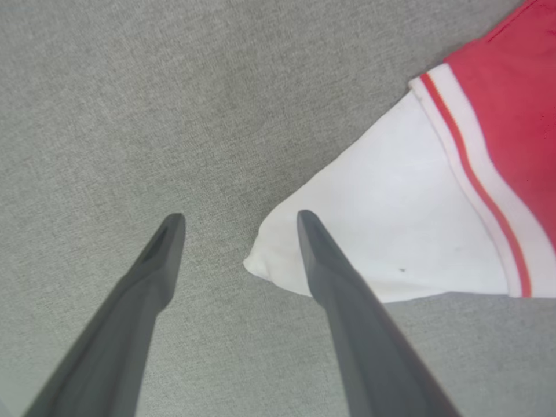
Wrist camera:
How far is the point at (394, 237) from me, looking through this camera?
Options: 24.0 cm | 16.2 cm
16.2 cm
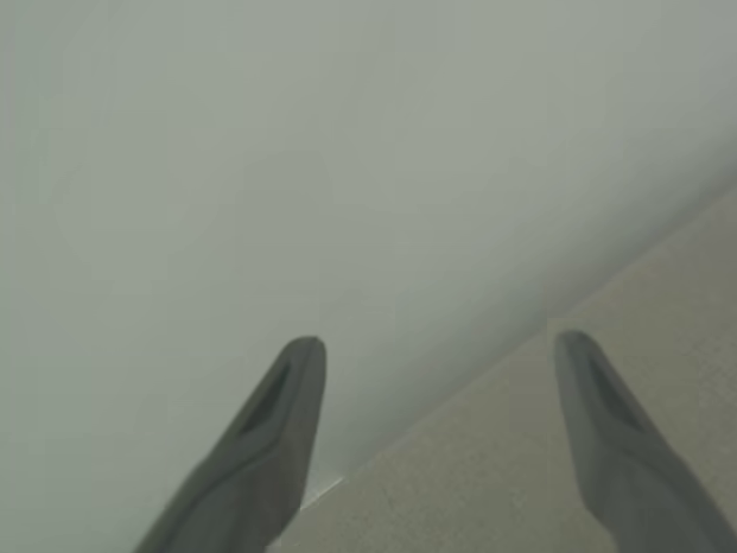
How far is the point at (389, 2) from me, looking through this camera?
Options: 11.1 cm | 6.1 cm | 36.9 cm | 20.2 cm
36.9 cm
